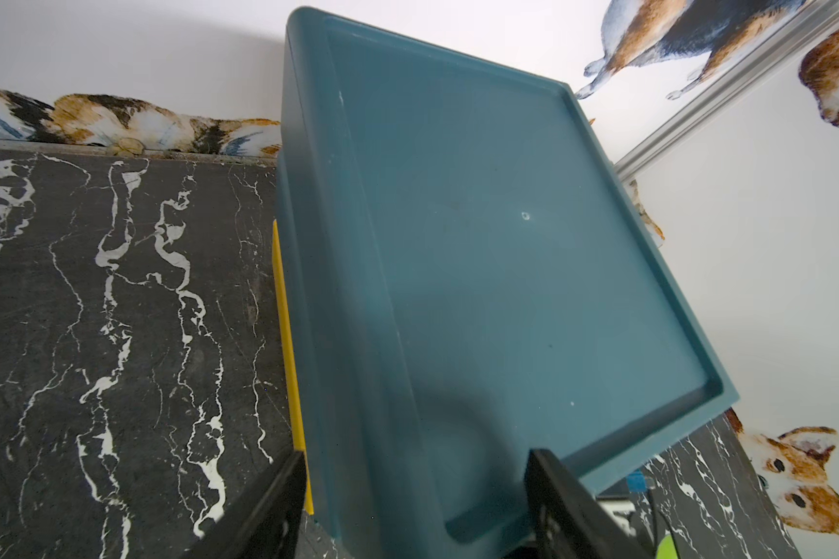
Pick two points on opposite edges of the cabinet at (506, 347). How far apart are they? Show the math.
True span ≈ 21.9 cm
Edges: (506, 67), (506, 554)
Span in the image = 554 − 67 = 487 px
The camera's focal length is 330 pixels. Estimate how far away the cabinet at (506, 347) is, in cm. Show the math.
Distance from the camera = focal length × true span ÷ span in the image = 330 × 21.9 ÷ 487 = 14.8 cm
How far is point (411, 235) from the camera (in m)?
0.12
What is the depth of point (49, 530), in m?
0.20
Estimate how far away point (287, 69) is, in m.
0.14
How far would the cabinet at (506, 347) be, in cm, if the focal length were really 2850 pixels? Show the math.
Distance from the camera = focal length × true span ÷ span in the image = 2850 × 21.9 ÷ 487 = 128.2 cm
